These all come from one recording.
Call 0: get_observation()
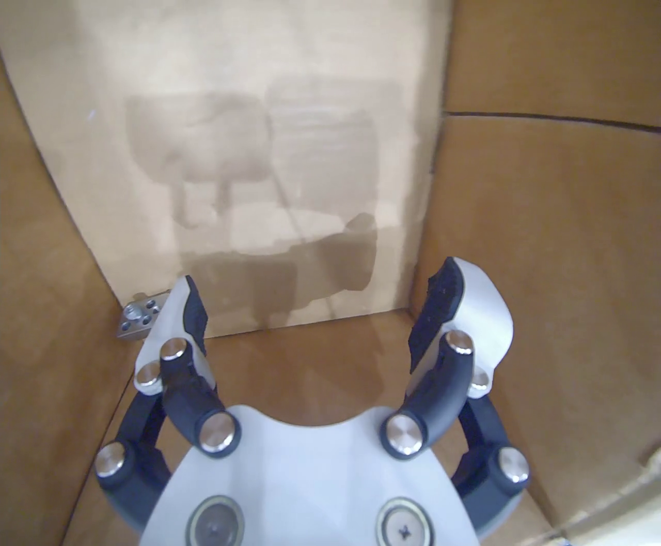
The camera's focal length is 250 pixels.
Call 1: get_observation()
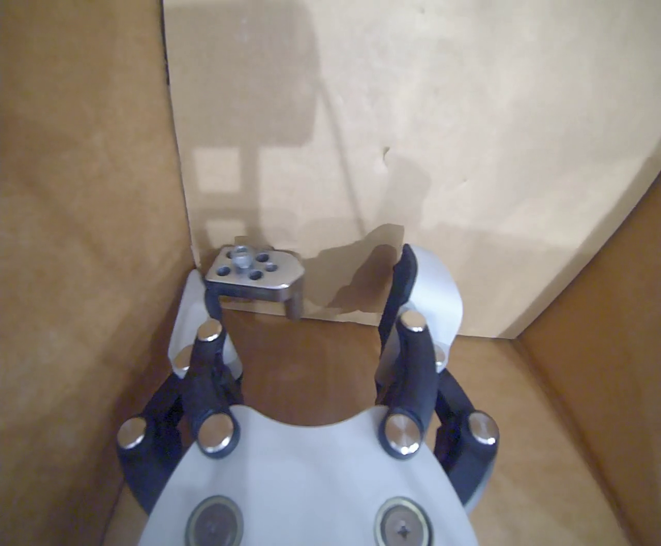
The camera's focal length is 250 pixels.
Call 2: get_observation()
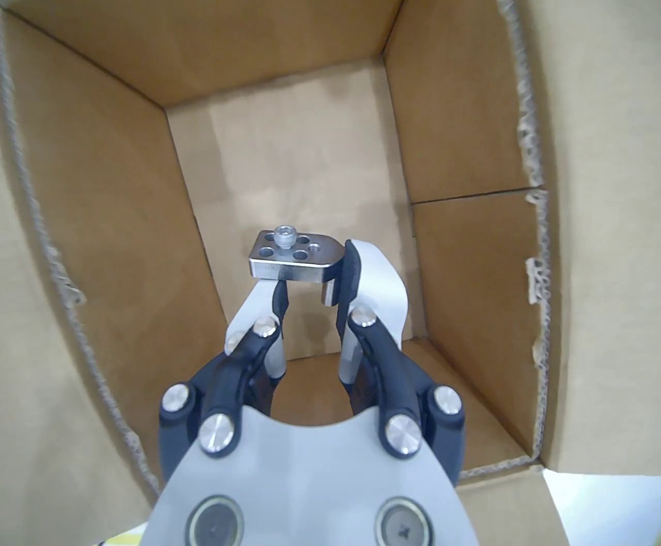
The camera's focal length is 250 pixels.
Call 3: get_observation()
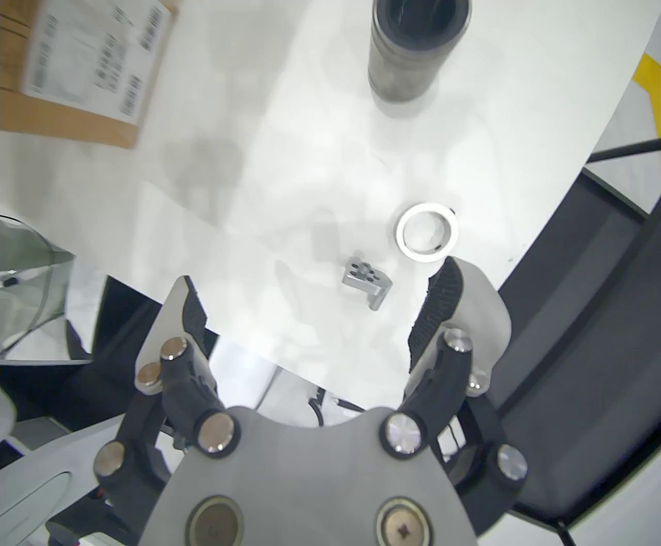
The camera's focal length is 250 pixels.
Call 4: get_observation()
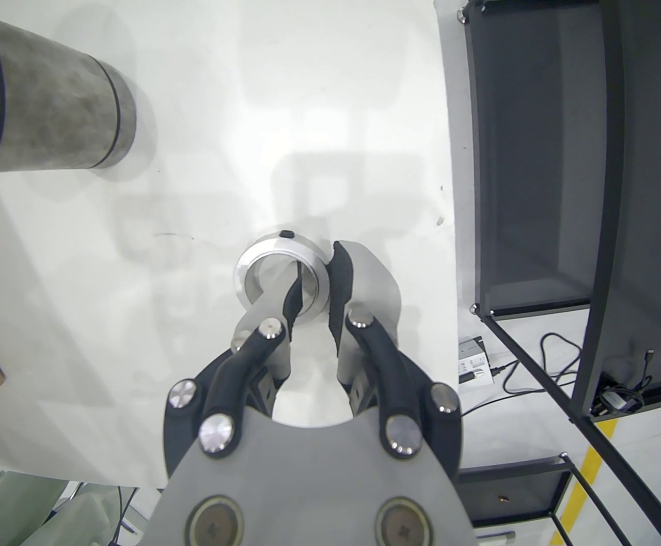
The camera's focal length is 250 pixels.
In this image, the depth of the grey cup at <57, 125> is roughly 3.2 in.
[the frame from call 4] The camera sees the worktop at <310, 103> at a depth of 4.1 in.
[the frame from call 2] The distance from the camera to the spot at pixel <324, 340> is 10.8 in.
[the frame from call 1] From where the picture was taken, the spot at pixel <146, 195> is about 3.2 in away.
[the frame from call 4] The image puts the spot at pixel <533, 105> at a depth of 19.7 in.
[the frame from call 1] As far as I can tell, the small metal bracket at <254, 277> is 4.1 in from the camera.
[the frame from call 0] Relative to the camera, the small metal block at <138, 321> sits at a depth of 6.1 in.
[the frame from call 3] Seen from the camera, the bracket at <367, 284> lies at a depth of 8.0 in.
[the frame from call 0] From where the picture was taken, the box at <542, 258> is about 3.6 in away.
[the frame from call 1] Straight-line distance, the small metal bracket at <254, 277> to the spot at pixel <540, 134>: 5.1 in.
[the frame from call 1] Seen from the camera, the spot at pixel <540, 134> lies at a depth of 3.5 in.
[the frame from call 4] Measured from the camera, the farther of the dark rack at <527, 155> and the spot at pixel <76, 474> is the dark rack at <527, 155>.
